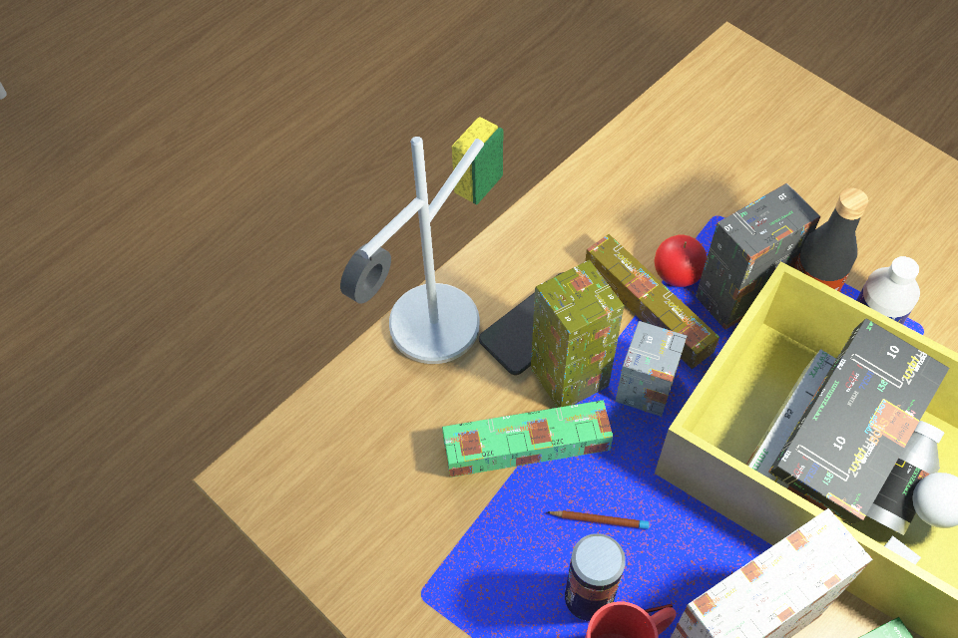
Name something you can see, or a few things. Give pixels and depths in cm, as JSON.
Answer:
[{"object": "box", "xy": [650, 368], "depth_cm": 121.4}]

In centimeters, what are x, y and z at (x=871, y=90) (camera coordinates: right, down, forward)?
(87.6, -51.1, 240.5)

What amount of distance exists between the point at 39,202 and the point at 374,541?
1.43 meters

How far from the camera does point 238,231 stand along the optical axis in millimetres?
2230

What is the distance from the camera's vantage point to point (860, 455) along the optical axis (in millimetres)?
1114

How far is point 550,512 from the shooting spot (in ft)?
3.99

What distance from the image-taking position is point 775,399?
128.9 centimetres

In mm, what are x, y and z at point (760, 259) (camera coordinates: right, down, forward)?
(321, -68, 1229)

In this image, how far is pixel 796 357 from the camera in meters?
1.32

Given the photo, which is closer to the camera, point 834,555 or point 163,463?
point 834,555

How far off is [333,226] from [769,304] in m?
1.16

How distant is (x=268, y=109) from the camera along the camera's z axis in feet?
7.88

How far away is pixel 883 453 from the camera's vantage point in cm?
111.4

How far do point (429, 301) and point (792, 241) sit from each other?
430 millimetres

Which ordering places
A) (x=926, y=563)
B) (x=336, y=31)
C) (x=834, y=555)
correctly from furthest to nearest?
(x=336, y=31)
(x=926, y=563)
(x=834, y=555)

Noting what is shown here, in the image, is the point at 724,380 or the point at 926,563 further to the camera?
the point at 724,380

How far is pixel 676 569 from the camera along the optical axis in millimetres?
1187

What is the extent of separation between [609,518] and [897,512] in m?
0.31
